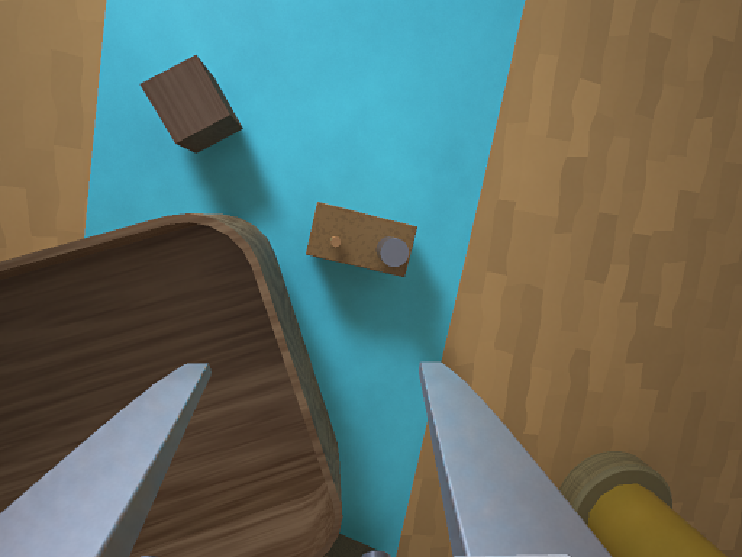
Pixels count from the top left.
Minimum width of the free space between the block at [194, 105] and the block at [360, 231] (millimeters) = 65
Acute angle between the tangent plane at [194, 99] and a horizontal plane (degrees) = 0
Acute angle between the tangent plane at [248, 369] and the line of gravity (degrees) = 90
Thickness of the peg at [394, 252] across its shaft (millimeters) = 16
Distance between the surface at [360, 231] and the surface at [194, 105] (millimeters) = 112
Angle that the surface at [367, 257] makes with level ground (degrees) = 0
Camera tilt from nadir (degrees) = 11
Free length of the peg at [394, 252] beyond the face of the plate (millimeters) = 19
